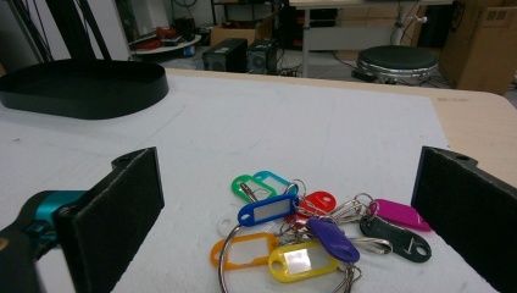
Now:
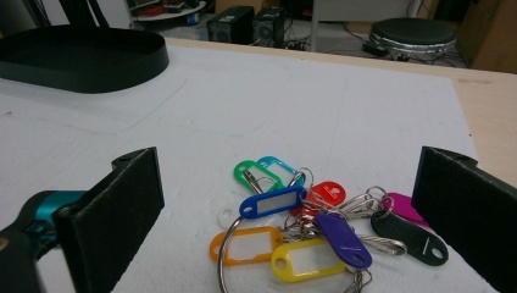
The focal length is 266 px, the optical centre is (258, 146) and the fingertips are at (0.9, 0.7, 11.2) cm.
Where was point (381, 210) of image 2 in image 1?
[368, 214]
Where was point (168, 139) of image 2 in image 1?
[169, 159]
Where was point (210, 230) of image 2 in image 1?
[210, 238]
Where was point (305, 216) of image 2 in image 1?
[298, 221]
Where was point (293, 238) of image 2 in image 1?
[288, 242]
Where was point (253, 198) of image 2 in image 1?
[249, 205]
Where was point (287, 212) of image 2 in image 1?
[283, 219]
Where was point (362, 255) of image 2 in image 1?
[350, 251]
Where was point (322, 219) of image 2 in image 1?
[314, 222]
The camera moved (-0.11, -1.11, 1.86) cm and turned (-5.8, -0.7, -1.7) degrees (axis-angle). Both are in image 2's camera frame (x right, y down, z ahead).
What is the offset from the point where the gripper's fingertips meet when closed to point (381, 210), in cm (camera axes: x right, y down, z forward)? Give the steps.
Match in image 1: (368, 214)
Lens distortion: small
Without the rotation = (368, 214) rotated by (5.8, 0.7, 1.7) degrees = (368, 189)
Shift in y = 189 − 210 = -21 px
Pixels from centre = 189 − 146 = 43 px
Depth = (focal length × move down − pixels from centre × move ahead) / shift = (266 × (-1.11) − 43 × 1.86) / (-21) = (-295.26 − 79.98) / (-21) = -375.24 / (-21) = 17.9 cm
Right of the camera = (x − centre x) × depth / focal length = (381 − 258) × 17.9 / 266 = 8.3 cm
Down from the camera = (y − centre y) × depth / focal length = (210 − 146) × 17.9 / 266 = 4.3 cm
Offset = (right, down, depth) − fingertips = (8.3, 4.3, 17.9) − (0.9, 0.7, 11.2) = (7.4, 3.6, 6.7) cm
Is that point where the fingertips would close? no
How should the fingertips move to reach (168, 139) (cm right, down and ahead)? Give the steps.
Match in image 1: (169, 159)
Lens distortion: small
Without the rotation = (169, 159) rotated by (5.8, 0.7, 1.7) degrees = (173, 129)
Shift in y = 129 − 139 = -10 px
Pixels from centre = 129 − 146 = -17 px
Depth = (focal length × move down − pixels from centre × move ahead) / shift = (266 × (-1.11) − (-17) × 1.86) / (-10) = (-295.26 − (-31.62)) / (-10) = -263.64 / (-10) = 26.4 cm
Right of the camera = (x − centre x) × depth / focal length = (168 − 258) × 26.4 / 266 = -8.9 cm
Down from the camera = (y − centre y) × depth / focal length = (139 − 146) × 26.4 / 266 = -0.7 cm
Offset = (right, down, depth) − fingertips = (-8.9, -0.7, 26.4) − (0.9, 0.7, 11.2) = (-9.8, -1.4, 15.2) cm
Is that point where the fingertips would close? no
